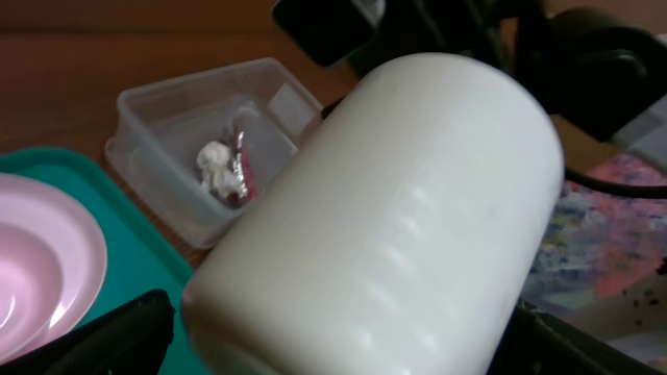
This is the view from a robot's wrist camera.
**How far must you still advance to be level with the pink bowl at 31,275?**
About 17 centimeters along the axis.

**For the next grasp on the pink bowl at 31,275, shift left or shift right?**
Left, as far as I can tell.

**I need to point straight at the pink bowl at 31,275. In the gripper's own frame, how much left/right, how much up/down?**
Move 28 centimeters left and 13 centimeters down.

